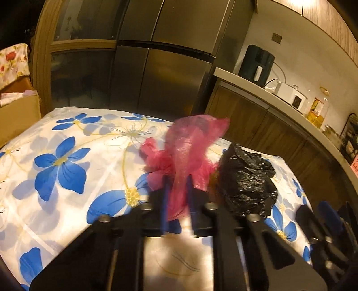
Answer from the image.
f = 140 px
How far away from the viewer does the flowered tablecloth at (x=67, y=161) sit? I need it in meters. Roughly 0.136 metres from the viewpoint.
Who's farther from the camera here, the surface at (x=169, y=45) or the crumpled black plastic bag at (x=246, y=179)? It would be the surface at (x=169, y=45).
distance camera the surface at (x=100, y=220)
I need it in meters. Approximately 0.061 metres.
